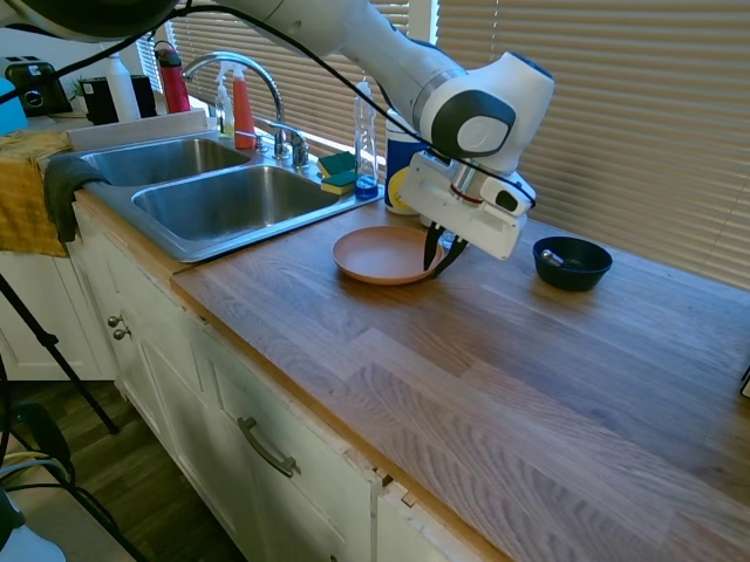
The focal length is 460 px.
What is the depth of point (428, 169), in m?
0.68
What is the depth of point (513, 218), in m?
0.63
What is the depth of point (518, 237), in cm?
64.0
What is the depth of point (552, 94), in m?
0.56
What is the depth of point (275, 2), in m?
0.36
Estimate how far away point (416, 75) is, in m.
0.55
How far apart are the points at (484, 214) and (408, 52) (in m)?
0.24
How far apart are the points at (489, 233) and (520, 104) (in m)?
0.18
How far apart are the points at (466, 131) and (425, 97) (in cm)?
6.3
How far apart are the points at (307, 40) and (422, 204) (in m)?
0.35
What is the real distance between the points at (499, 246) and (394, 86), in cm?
26.4
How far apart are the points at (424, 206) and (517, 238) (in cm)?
14.7
